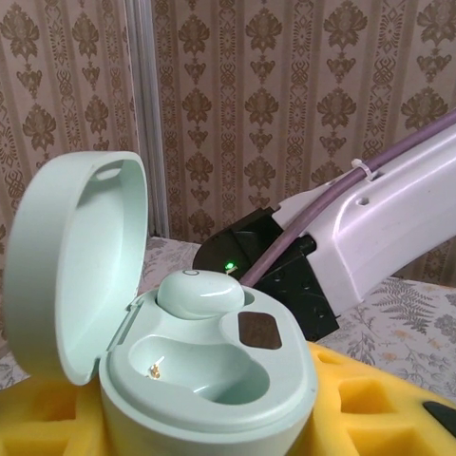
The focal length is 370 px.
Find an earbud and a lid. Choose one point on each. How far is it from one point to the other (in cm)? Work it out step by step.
Earbud: pixel (193, 294), depth: about 8.1 cm
Lid: pixel (77, 239), depth: about 7.5 cm
Offset across the image: about 2.6 cm
Depth offset = 8.1 - 7.5 = 0.6 cm
Straight-line distance = sqrt(offset across the image^2 + depth offset^2) = sqrt(2.6^2 + 0.6^2) = 2.7 cm
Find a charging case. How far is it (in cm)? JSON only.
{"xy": [218, 385], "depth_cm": 6.6}
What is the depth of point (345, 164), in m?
0.703
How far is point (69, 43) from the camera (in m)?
0.618
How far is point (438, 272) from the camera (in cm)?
70.6
